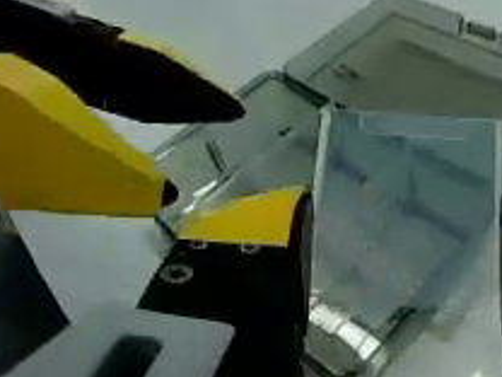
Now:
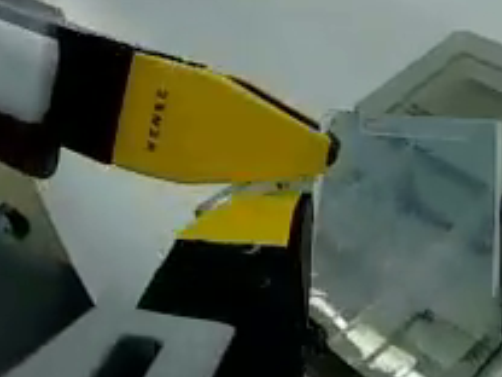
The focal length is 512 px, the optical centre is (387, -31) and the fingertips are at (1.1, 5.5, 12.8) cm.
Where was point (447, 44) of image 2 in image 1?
[377, 4]
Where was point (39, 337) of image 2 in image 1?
out of view
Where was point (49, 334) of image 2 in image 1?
[27, 323]
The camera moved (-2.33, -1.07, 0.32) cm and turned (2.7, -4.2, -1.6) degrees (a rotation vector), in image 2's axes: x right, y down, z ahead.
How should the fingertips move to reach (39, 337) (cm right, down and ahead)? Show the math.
Same point in image 1: out of view, so can't triangulate
Estimated depth ≈ 16.5 cm
Right of the camera ≈ -18.0 cm
Down from the camera ≈ 19.1 cm
Offset = (right, down, depth) − fingertips = (-18.0, 19.1, 16.5) − (1.1, 5.5, 12.8) = (-19.1, 13.6, 3.7) cm
Between the fingers? no
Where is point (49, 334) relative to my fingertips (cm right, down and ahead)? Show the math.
Same point in image 1: (27, 323)
Lens distortion: too large to triangulate
Estimated depth ≈ 17.3 cm
Right of the camera ≈ -18.0 cm
Down from the camera ≈ 19.4 cm
Offset = (right, down, depth) − fingertips = (-18.0, 19.4, 17.3) − (1.1, 5.5, 12.8) = (-19.1, 13.9, 4.5) cm
Between the fingers? no
